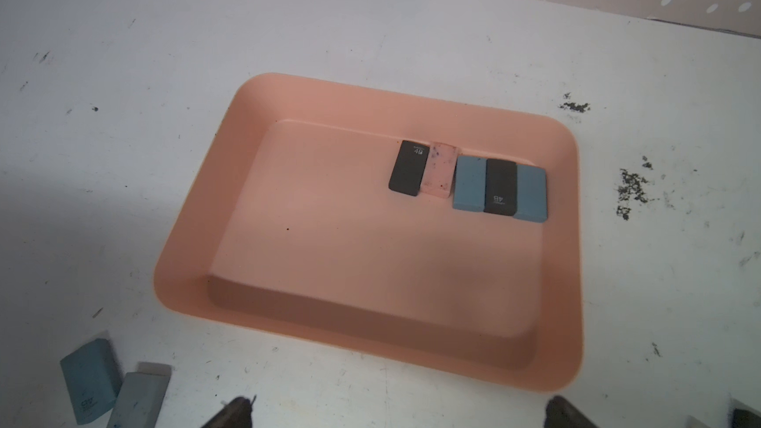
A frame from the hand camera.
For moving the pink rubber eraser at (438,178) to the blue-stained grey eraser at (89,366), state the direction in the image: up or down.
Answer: down
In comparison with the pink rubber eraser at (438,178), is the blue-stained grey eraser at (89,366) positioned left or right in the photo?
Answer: left
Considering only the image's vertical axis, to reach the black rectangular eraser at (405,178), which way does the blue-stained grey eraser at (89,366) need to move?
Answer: up
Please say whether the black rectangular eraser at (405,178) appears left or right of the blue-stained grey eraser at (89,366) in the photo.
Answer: right
